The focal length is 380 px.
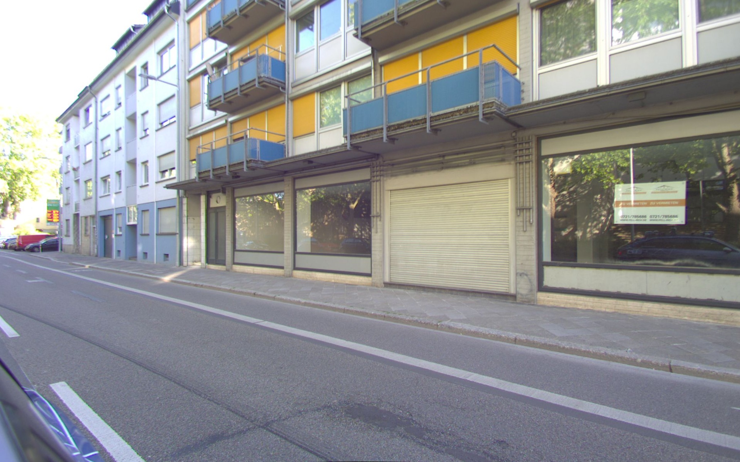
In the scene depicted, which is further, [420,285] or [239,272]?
[239,272]

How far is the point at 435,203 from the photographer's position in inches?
371

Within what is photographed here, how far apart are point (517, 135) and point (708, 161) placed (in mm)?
4301

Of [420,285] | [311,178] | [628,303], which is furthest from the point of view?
[311,178]

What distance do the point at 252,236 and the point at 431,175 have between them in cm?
959

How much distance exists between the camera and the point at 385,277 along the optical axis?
1041 cm

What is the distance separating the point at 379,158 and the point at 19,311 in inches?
347

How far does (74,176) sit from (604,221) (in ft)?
132

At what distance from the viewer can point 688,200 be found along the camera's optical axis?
248 inches

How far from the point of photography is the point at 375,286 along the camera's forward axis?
34.7ft

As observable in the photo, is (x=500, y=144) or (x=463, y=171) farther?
(x=463, y=171)

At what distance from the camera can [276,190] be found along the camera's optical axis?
13847 millimetres

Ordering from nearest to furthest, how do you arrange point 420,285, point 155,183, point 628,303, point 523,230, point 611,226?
point 628,303
point 523,230
point 420,285
point 611,226
point 155,183

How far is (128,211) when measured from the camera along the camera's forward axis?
24752 mm

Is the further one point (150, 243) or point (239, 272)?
point (150, 243)

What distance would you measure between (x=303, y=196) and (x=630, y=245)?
1505 centimetres

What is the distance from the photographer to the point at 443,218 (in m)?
9.31

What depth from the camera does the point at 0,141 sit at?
242 feet

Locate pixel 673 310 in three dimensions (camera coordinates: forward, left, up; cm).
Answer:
(636, -511, -129)

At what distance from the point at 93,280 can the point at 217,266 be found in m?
4.48

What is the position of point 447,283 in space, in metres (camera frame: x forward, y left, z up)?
(9.22, -2.00, -1.26)

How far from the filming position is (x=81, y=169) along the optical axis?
32.1m

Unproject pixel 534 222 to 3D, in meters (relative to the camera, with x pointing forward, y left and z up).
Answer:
(7.76, -3.43, 0.14)
